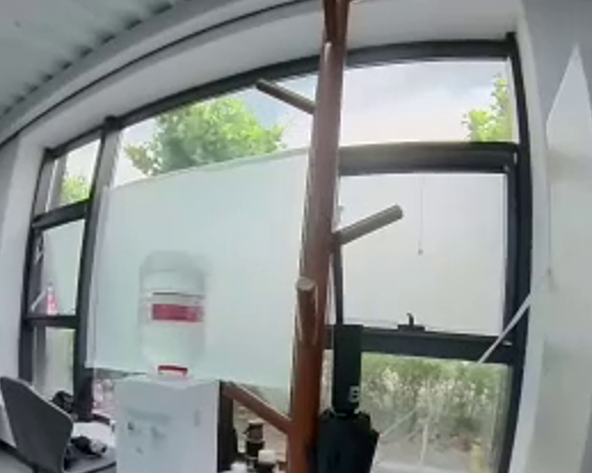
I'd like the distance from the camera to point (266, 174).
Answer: 1.92 m
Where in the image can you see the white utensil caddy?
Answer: white utensil caddy not visible
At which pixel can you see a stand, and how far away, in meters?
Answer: (325, 197), 0.41 m
